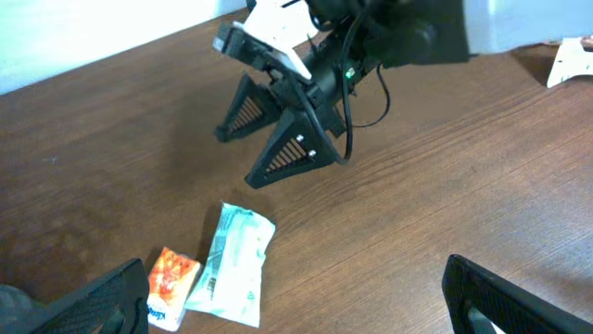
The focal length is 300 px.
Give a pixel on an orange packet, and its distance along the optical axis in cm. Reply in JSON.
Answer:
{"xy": [172, 276], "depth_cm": 32.9}

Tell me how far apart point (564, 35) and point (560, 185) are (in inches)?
11.89

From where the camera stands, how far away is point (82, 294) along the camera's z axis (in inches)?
2.73

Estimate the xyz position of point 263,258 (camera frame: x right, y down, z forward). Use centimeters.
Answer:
(-3.9, 10.5, 34.7)

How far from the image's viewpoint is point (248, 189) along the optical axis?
40.5cm

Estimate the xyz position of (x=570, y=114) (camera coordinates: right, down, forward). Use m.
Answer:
(0.407, -0.079, 0.444)

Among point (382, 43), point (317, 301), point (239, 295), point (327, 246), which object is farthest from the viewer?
point (327, 246)

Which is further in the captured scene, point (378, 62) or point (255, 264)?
point (255, 264)

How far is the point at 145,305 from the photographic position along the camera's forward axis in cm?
9.6

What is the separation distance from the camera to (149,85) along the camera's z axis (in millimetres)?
490

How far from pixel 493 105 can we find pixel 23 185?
0.694 m

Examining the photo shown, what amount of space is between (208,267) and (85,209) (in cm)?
20.3

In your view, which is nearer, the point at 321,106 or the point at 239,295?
the point at 321,106

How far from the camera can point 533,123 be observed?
43.9 cm

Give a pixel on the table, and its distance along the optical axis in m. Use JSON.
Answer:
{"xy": [482, 186], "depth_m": 0.398}

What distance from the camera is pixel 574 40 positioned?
435 millimetres

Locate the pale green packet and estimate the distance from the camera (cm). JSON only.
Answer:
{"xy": [234, 265], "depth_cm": 32.4}

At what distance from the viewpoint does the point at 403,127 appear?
1.449 feet

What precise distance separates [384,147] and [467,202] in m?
0.128

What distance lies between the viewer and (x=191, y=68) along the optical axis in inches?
19.84
